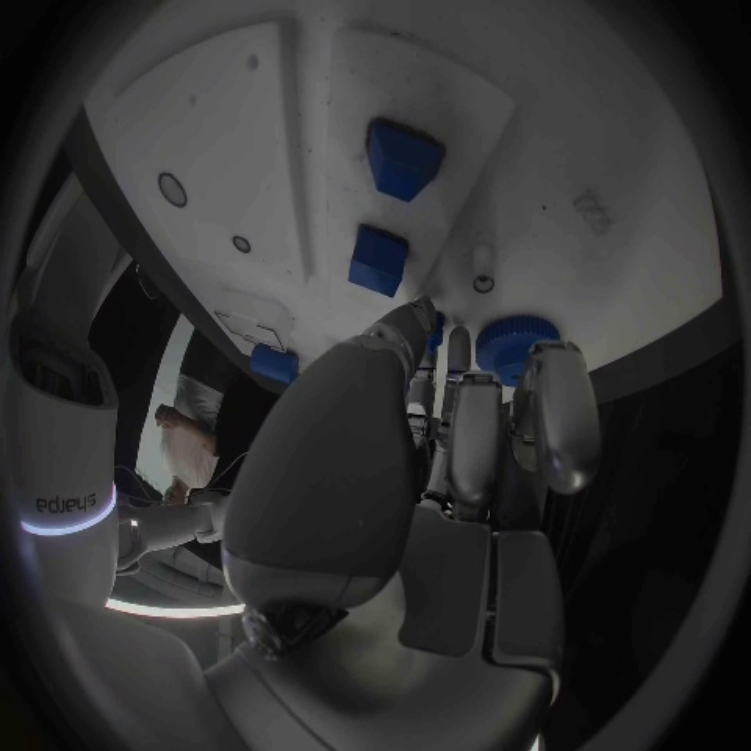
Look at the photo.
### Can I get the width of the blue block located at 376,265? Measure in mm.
20 mm

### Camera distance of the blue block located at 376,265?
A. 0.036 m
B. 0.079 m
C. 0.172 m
B

